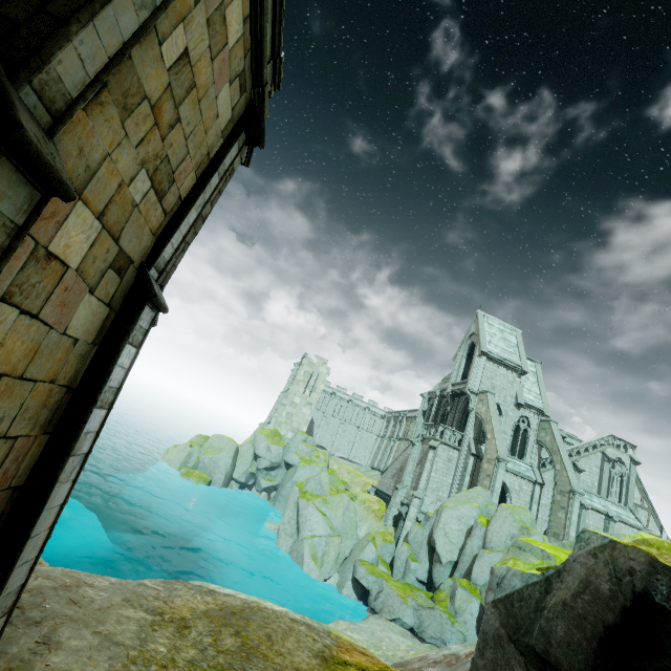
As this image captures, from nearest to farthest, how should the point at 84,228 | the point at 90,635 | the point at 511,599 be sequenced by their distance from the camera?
the point at 84,228 < the point at 90,635 < the point at 511,599

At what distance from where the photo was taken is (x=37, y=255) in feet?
12.7

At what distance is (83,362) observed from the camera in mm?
5527

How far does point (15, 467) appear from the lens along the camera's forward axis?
4.79m

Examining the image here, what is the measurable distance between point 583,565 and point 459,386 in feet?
97.0

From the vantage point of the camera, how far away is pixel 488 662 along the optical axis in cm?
707

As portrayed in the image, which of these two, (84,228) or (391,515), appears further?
(391,515)

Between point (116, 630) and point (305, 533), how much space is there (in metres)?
23.6

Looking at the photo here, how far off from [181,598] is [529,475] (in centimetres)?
3138

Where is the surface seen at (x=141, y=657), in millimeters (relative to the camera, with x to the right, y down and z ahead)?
(-3480, 5769, 6004)

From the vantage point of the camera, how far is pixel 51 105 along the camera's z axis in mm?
3283

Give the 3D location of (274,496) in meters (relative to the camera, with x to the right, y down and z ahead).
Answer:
(-8.34, 21.89, 45.62)

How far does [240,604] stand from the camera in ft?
30.6

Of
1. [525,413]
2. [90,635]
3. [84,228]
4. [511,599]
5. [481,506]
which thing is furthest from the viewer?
[525,413]

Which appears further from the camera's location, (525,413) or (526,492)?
(525,413)

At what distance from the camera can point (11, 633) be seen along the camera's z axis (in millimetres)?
5363

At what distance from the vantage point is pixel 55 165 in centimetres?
312

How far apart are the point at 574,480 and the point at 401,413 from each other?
3313 cm

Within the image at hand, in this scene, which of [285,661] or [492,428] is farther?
[492,428]

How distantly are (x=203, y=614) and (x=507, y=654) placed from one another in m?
6.95

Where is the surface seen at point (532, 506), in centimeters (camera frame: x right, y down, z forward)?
(1741, 1518, 2972)

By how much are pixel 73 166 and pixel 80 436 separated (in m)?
4.06

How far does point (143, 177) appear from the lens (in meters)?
5.32
